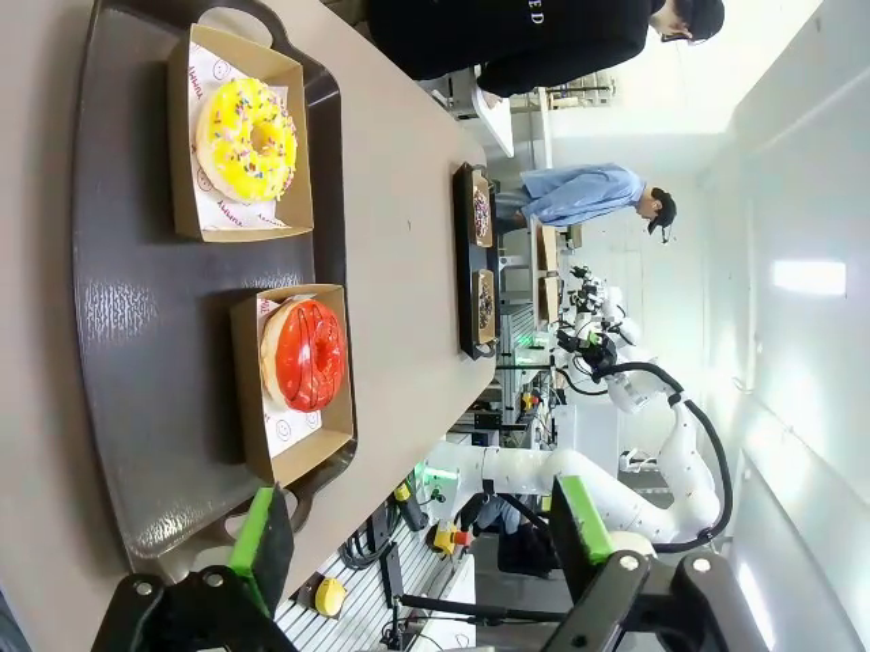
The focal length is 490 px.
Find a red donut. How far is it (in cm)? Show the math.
Position in the image: (303, 353)
Edges: (303, 302), (303, 410)
Size in the image = 410 - 302 = 108 px
True size ≈ 8.6 cm
Depth = focal length · true size / size in the image = 490 · 8.6 / 108 = 39.0 cm
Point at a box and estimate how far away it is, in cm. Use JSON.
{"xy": [254, 60], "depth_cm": 31.9}
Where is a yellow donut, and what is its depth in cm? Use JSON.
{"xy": [246, 132], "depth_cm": 29.1}
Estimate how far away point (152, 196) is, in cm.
26.8
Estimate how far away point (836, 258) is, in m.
2.228
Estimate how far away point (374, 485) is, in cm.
58.0
